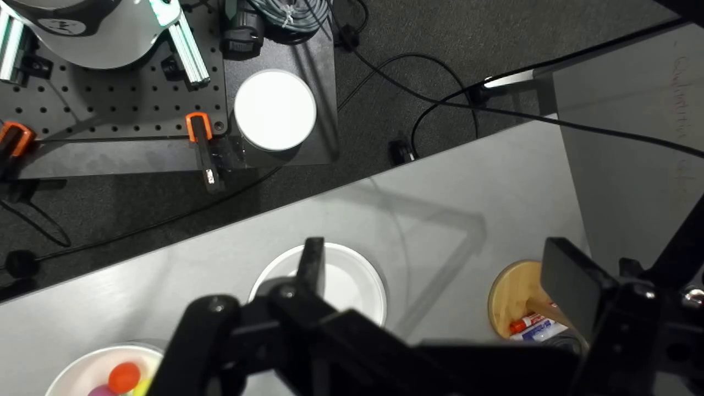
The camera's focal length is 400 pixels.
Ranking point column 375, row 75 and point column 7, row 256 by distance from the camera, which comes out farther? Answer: point column 375, row 75
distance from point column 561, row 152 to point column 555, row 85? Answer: about 793mm
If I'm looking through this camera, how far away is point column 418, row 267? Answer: about 705mm
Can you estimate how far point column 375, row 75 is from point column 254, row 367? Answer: about 1466mm
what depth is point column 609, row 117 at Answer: about 1183mm
